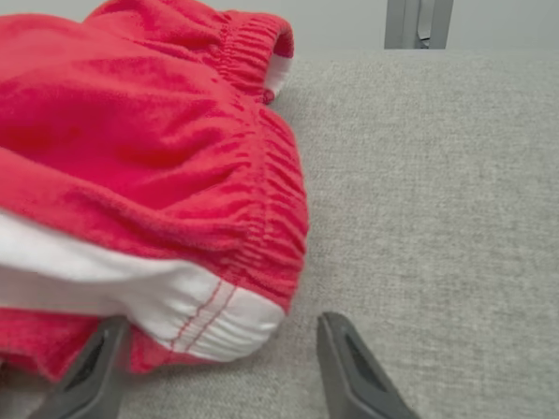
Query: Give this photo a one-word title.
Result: Clothing
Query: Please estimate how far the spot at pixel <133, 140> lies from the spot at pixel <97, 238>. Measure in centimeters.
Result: 3.2
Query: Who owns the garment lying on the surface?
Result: Can't tell from the photo.
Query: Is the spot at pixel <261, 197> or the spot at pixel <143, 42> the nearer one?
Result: spot at pixel <261, 197>
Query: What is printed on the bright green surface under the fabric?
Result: The surface is grey rather than green, and it has no visible print, just a speckled texture.
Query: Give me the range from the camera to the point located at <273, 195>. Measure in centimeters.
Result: 10.4
